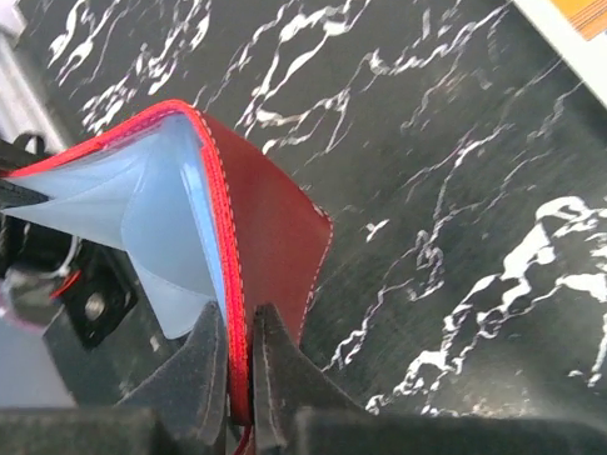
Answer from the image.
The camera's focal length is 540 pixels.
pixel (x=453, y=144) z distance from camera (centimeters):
31.8
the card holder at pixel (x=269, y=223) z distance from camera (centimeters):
13.8
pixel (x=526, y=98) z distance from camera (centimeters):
30.3
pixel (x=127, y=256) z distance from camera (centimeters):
43.7
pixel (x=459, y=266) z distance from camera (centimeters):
30.5
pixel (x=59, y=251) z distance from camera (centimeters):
43.7
